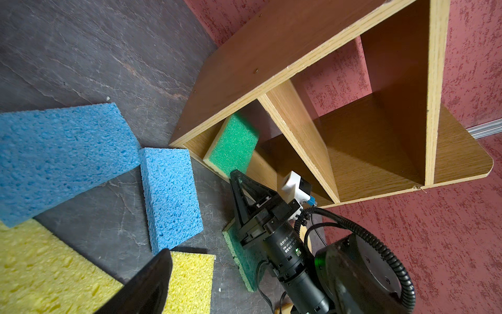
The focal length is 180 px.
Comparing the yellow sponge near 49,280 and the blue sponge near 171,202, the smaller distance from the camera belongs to the yellow sponge.
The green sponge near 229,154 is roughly 0.07 meters across.
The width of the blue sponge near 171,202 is 0.07 meters.
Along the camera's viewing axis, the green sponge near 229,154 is 0.30 meters out.
